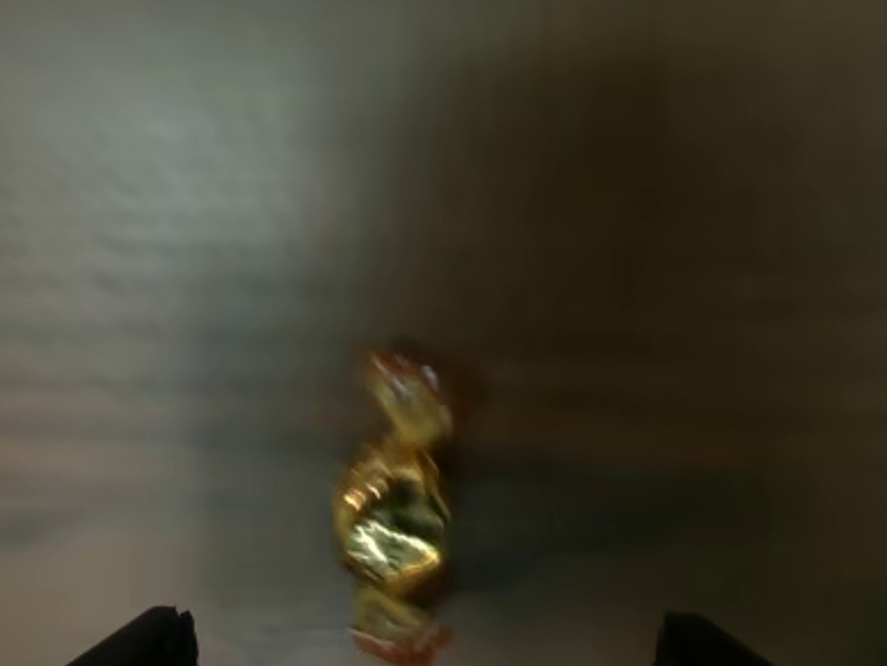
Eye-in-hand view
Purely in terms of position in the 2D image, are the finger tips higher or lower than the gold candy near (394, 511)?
lower
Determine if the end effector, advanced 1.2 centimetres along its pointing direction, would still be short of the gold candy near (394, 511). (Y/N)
Y
